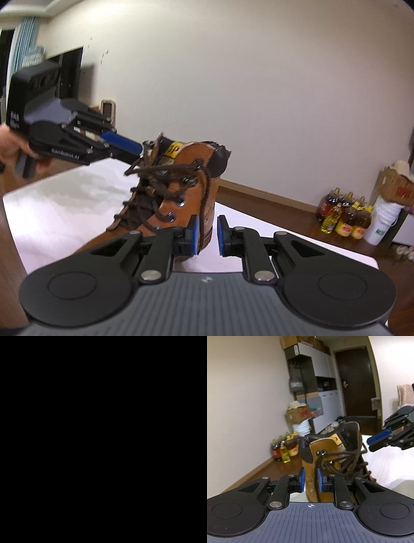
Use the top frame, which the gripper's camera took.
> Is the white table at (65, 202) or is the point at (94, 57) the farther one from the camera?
The point at (94, 57).
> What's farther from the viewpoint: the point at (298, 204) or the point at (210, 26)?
The point at (298, 204).
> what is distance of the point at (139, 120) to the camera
2.09 m.
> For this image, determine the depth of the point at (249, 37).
1.40 m.
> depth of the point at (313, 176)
1.65 m.
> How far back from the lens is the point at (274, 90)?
1.52 m.
